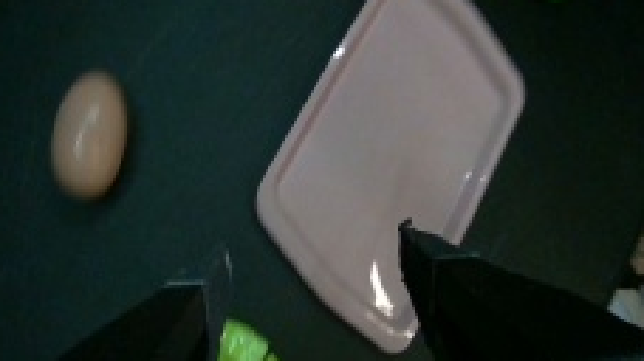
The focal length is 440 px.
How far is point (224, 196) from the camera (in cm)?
30.2
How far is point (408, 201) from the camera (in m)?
0.329
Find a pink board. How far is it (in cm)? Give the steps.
Position in the image: (410, 117)
Endpoints: (305, 101), (485, 191)
Span in pixels = sqrt((485 - 305)^2 + (191 - 101)^2) = 201 px
True span: about 14.6 cm
Distance = focal length * true span / span in pixels = 440 * 14.6 / 201 = 32.0 cm
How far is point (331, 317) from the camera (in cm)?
31.3
